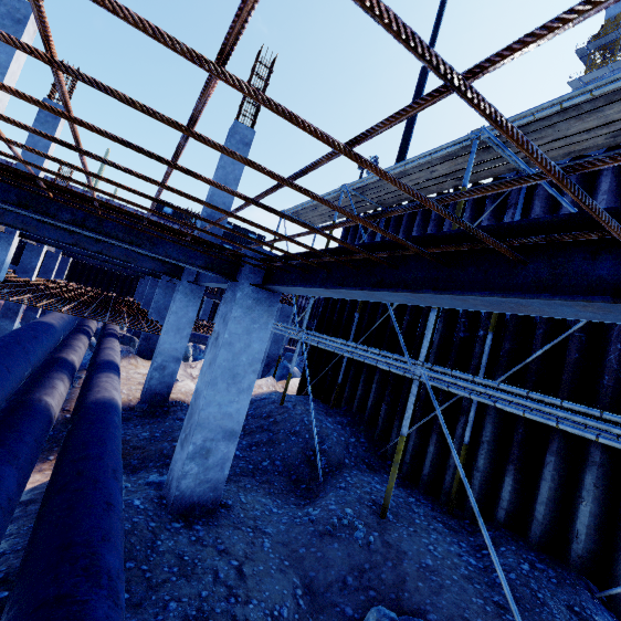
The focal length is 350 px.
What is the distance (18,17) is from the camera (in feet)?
23.6

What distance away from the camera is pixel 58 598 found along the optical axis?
223 cm

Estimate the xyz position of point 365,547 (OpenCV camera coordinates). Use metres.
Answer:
(0.70, 2.97, 4.56)

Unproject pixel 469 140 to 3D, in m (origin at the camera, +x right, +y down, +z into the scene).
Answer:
(2.66, -2.84, 5.69)

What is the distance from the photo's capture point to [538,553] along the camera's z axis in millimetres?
4811

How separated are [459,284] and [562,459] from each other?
4.55 m

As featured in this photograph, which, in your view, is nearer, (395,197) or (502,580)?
(502,580)

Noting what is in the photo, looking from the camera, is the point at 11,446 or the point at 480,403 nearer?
the point at 11,446

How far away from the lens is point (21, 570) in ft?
8.57

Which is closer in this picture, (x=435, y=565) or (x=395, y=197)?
(x=435, y=565)

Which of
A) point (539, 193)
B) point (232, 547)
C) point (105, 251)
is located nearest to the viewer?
point (232, 547)

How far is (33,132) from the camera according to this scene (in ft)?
6.07

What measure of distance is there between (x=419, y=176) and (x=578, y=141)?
2.97 metres

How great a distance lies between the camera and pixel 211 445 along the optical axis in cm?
469

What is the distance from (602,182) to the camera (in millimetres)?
5267

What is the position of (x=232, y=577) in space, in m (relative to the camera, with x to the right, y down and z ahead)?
(-0.77, 2.66, 3.69)

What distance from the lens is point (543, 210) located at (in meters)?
6.03

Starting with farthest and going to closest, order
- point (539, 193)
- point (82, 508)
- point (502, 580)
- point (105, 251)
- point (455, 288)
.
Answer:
point (105, 251) → point (539, 193) → point (502, 580) → point (82, 508) → point (455, 288)

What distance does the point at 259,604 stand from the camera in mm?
3454

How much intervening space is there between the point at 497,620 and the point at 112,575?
3.69 metres

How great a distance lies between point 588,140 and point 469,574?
6.24 metres

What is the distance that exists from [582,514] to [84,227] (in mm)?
7048

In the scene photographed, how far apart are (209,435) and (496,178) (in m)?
7.09
